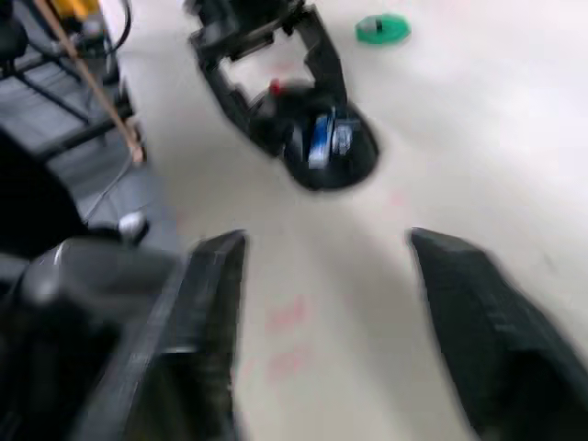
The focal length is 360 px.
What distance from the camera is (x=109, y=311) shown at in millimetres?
357

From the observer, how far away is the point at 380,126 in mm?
249

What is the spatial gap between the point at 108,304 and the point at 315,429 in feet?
0.947

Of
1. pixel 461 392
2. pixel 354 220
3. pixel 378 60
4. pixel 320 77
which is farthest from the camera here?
pixel 378 60

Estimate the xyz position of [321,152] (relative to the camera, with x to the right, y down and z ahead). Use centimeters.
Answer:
(1.9, -4.0, 21.5)

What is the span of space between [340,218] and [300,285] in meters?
0.048

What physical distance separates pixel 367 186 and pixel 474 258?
146mm

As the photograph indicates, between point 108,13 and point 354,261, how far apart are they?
0.487 m

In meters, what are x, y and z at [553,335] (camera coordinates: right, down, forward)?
(0.047, 0.021, 0.061)

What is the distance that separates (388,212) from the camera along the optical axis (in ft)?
0.670

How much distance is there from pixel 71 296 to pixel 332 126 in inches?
11.54

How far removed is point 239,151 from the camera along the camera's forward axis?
0.848 feet

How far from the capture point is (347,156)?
0.702 ft

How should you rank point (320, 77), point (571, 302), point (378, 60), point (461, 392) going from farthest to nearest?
point (378, 60) > point (320, 77) > point (571, 302) > point (461, 392)

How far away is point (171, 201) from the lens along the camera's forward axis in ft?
0.790

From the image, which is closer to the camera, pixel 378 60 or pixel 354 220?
pixel 354 220

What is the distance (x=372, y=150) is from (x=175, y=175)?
0.138m

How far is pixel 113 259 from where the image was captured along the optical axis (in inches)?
15.49

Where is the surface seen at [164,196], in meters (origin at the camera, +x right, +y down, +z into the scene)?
(-0.086, -0.015, 0.245)

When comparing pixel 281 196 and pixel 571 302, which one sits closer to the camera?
pixel 571 302

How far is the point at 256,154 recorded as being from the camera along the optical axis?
0.253 meters

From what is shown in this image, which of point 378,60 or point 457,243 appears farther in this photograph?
point 378,60

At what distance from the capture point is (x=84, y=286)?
35.0 centimetres
